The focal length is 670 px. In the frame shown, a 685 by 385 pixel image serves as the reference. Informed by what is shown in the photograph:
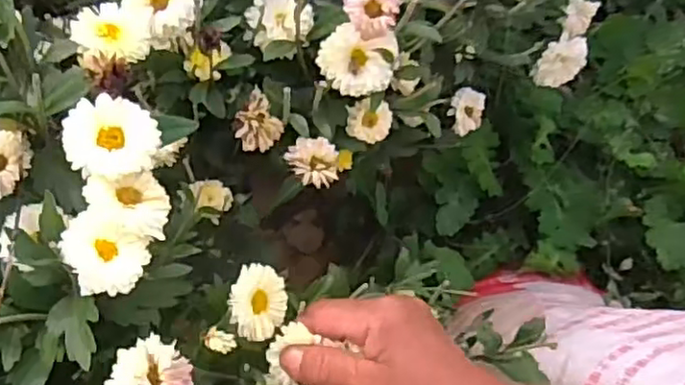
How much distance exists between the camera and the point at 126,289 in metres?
0.301

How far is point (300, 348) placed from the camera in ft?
1.118

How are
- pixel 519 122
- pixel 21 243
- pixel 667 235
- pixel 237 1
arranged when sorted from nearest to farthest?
pixel 21 243 < pixel 237 1 < pixel 667 235 < pixel 519 122

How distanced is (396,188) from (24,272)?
0.511 meters

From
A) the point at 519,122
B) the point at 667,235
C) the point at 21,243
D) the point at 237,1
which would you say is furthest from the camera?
the point at 519,122

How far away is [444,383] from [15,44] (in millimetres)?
288

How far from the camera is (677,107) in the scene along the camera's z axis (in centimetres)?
76.7

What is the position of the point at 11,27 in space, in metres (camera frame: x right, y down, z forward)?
(-0.185, -0.093, 0.351)

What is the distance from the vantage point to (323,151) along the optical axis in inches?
16.67

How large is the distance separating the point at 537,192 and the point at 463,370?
0.458 metres

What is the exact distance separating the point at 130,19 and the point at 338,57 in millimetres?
127

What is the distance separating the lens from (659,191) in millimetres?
734

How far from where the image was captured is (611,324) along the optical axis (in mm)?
484

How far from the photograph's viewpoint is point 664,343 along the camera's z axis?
435 mm

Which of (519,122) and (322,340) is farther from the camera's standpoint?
(519,122)

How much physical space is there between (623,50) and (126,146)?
0.658 m

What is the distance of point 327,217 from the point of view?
79.9 cm

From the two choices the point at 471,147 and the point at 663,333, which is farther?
the point at 471,147

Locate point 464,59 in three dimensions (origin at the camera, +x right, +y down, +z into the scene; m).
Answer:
(0.085, -0.098, 0.527)

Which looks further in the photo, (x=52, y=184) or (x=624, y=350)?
(x=624, y=350)

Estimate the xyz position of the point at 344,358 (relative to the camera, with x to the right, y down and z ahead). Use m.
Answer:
(-0.001, 0.081, 0.326)

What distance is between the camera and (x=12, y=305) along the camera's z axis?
0.332 metres

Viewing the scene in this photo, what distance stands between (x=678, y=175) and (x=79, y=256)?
0.647 m
